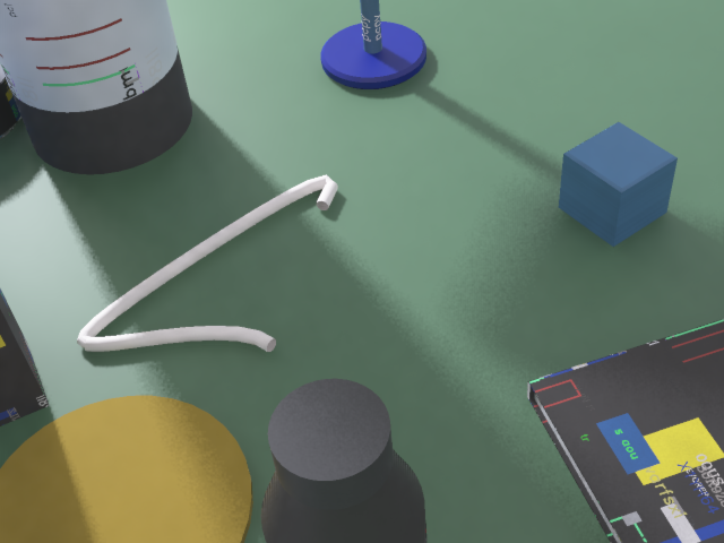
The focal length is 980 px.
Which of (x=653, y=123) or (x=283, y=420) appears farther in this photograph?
(x=653, y=123)

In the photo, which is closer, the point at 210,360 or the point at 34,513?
the point at 34,513

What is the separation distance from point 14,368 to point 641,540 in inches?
9.53

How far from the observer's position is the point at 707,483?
1.137 feet

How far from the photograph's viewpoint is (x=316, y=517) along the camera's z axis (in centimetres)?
24.3

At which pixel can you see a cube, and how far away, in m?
(617, 182), 0.423 m

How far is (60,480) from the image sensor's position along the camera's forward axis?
1.232 feet

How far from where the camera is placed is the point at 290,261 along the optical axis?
0.454 m

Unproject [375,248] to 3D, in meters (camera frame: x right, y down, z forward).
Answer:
(0.006, -0.011, 0.456)

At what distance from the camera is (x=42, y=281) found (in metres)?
0.458

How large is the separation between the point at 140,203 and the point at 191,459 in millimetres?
162

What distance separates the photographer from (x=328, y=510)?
9.48 inches

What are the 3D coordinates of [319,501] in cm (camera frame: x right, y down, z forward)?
(-1.0, 5.5, 23.6)

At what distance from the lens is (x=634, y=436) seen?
36.2cm

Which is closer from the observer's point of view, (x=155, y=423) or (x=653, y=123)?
(x=155, y=423)

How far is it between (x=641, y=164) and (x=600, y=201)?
2.4 centimetres

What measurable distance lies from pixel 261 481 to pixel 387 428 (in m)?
0.149

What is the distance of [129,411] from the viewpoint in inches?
15.59
